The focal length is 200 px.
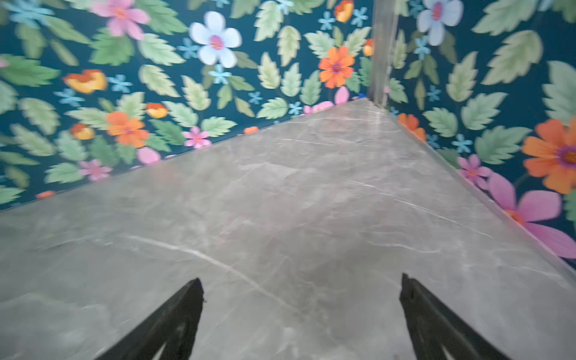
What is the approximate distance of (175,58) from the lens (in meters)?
0.393

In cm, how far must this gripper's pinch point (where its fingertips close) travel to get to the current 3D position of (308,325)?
16.2

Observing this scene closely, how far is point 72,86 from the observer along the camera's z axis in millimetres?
378

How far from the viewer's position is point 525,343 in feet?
0.596

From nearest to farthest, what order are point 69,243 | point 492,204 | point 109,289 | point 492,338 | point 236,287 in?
point 492,338 < point 236,287 < point 109,289 < point 492,204 < point 69,243

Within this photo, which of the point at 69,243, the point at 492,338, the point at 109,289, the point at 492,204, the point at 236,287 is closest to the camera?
the point at 492,338

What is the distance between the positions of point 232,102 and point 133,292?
0.370 metres

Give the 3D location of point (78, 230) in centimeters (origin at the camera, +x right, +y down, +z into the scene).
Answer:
(-41.0, 9.7, 36.9)

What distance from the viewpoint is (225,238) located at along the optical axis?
307 mm

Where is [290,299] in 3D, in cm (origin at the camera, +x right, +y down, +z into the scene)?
(-1.4, 13.9, 23.8)

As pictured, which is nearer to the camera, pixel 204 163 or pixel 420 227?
pixel 420 227

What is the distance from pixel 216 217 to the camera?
0.337m

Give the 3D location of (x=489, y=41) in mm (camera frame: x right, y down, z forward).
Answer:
(255, -169, 274)

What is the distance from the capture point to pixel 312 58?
458 mm

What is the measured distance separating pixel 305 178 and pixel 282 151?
9.2 cm

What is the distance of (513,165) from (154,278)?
0.530 m

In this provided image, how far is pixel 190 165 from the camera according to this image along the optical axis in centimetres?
44.1

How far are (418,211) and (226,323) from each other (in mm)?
279

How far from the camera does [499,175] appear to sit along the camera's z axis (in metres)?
0.312

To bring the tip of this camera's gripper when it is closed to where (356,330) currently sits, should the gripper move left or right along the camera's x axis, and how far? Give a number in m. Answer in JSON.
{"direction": "right", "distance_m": 0.057}

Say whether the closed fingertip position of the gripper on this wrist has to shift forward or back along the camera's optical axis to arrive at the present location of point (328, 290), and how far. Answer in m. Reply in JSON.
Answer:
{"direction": "forward", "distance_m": 0.143}

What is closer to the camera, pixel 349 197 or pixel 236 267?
pixel 236 267

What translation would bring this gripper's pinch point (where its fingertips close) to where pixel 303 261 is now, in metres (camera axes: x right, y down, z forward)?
(0.003, 0.058, 0.170)

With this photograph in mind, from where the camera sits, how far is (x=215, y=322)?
0.234 metres

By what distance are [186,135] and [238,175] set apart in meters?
0.199

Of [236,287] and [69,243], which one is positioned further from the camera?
[69,243]

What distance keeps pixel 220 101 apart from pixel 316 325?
1.451ft
